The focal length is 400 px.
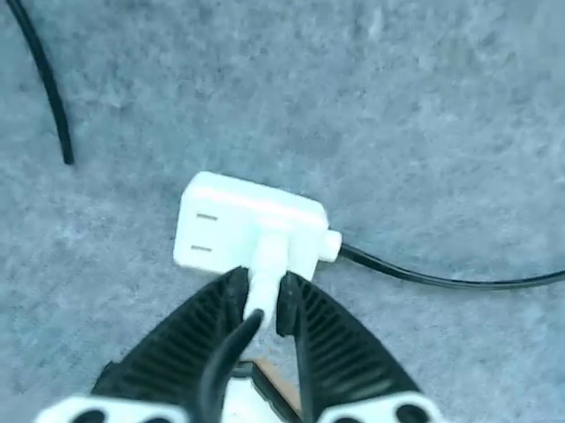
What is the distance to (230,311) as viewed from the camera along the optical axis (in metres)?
0.110

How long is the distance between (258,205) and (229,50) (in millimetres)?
58

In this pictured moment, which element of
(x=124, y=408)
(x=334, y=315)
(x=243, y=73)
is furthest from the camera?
(x=243, y=73)

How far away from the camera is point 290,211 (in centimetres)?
15.6

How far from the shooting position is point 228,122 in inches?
6.11

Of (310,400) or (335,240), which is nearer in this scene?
(310,400)

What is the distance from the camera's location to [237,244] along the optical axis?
16.0 centimetres

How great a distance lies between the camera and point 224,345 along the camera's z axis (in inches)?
3.72

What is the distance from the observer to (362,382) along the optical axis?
8.6cm

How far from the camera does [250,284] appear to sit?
0.125 meters

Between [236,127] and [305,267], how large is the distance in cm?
6.2

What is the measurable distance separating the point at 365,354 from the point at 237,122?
0.100m

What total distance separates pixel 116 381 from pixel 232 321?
0.033 metres

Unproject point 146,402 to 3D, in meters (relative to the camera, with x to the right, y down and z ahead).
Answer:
(-0.029, 0.037, 0.078)

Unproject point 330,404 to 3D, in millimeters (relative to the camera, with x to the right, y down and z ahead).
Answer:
(8, 39, 80)

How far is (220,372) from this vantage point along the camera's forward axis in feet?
0.292

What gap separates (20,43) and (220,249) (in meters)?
0.104

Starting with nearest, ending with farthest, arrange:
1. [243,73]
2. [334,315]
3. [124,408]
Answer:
[124,408]
[334,315]
[243,73]

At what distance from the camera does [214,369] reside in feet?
0.290

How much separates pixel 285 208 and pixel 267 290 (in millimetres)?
43

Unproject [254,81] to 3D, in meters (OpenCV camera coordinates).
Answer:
(-0.014, -0.049, 0.149)

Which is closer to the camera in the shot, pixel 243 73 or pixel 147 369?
pixel 147 369

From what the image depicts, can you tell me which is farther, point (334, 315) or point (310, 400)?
point (334, 315)
